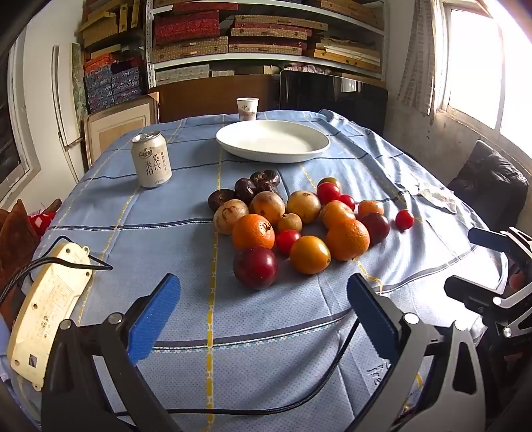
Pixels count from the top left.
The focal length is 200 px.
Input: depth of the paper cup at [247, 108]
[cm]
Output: 58.5 cm.
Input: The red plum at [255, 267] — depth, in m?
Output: 0.166 m.
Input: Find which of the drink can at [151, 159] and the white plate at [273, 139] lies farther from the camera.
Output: The white plate.
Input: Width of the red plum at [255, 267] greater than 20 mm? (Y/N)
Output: Y.
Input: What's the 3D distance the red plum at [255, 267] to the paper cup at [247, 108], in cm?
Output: 57.7 cm.
